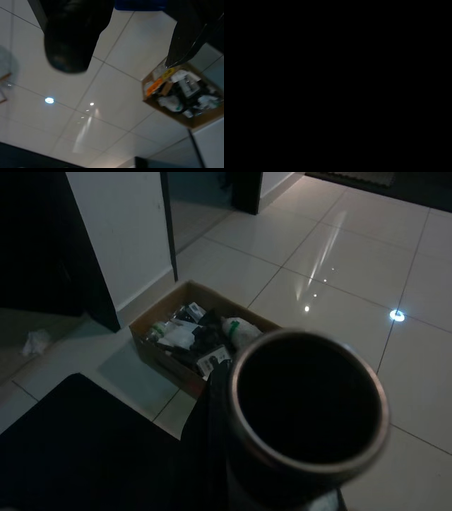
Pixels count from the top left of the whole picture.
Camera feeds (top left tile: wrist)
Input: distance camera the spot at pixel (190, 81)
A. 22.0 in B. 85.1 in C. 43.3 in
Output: A
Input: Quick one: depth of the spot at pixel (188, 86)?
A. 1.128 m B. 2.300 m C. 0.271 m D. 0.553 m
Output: D
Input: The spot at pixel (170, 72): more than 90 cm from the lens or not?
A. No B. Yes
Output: A
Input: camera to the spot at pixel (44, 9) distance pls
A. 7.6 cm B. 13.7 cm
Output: A
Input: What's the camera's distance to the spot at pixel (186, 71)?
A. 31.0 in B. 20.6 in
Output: B
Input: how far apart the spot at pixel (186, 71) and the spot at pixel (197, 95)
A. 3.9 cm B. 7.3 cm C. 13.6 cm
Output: C
